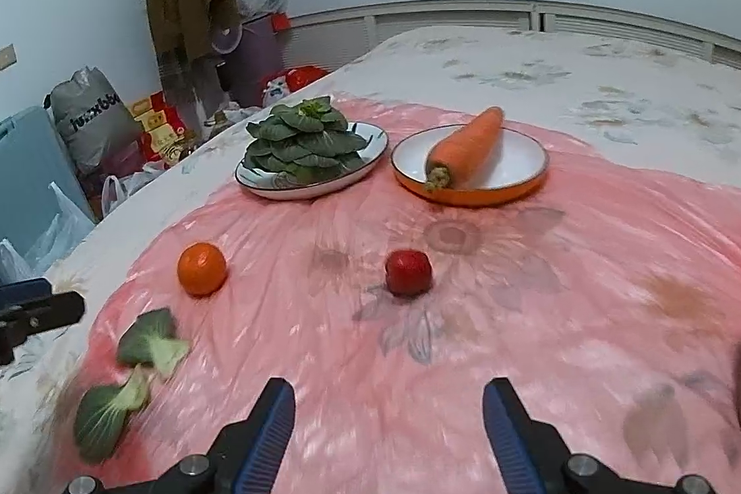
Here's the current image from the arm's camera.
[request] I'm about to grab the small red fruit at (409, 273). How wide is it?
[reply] I'd estimate 3.3 cm.
